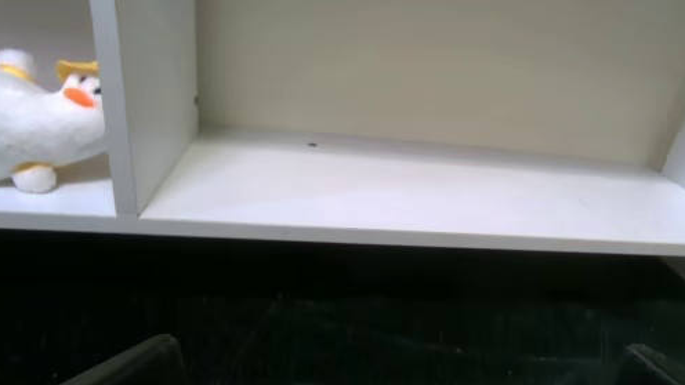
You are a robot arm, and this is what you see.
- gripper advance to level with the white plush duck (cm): 20.6
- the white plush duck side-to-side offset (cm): left 24.4
